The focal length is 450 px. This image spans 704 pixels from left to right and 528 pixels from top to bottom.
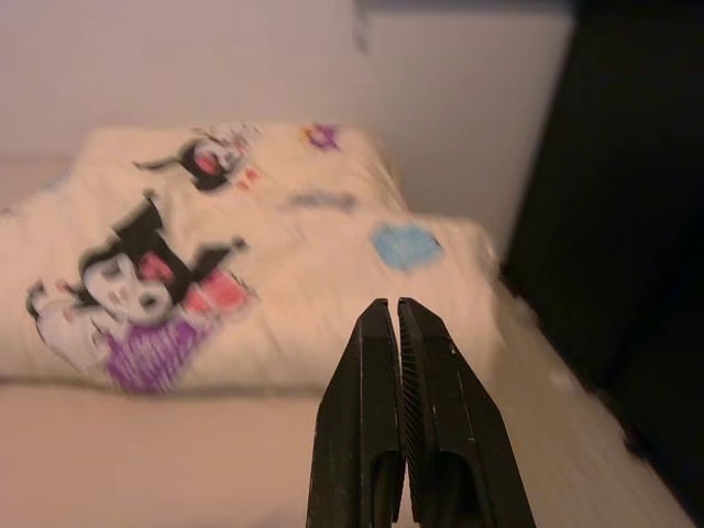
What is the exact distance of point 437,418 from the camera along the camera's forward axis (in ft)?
0.240

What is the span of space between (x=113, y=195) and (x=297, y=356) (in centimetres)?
36.6

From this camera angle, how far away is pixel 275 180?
0.846 meters

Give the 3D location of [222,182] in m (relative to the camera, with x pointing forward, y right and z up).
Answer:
(0.845, -0.242, 0.147)

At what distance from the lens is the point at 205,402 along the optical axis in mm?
479

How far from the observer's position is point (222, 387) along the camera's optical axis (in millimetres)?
485

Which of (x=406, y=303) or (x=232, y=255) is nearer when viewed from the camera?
(x=406, y=303)

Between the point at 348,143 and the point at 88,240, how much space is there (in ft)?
1.704

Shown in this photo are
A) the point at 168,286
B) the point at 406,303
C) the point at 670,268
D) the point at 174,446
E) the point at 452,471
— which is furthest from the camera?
the point at 670,268

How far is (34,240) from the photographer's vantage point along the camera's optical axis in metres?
0.548

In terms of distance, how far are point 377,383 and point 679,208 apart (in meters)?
0.936

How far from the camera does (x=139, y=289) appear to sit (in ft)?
1.645

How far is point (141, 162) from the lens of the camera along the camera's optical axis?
2.869 ft

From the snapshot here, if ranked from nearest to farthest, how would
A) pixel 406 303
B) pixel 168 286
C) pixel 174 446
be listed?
pixel 406 303 < pixel 174 446 < pixel 168 286

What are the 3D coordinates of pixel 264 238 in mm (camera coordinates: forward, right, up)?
(578, -111, 28)

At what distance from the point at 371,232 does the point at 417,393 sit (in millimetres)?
497

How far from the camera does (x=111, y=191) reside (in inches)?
24.42

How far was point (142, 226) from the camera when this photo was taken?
578 mm

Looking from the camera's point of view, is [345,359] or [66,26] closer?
[345,359]

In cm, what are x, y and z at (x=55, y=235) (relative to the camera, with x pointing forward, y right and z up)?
(55.7, -36.9, 3.0)

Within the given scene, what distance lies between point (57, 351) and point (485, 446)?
519 millimetres

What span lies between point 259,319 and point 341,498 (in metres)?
0.426

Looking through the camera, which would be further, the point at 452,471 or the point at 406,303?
the point at 406,303
